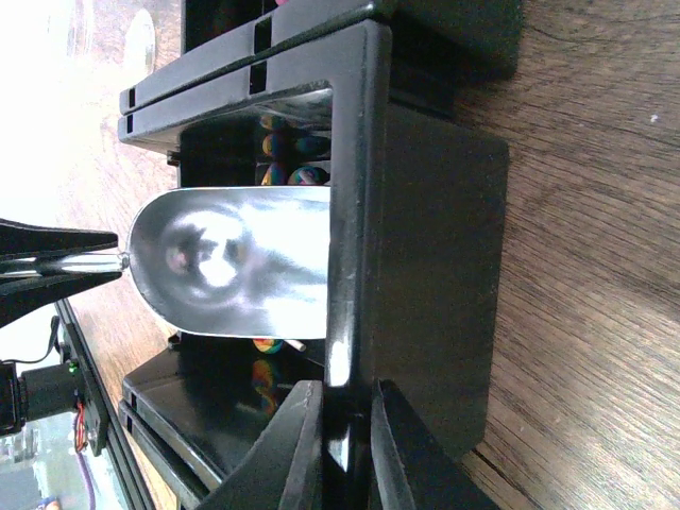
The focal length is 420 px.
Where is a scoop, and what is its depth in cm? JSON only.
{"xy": [225, 260], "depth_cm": 16.4}
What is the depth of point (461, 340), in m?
0.121
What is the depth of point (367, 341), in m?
0.081
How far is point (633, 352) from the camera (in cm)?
11.1
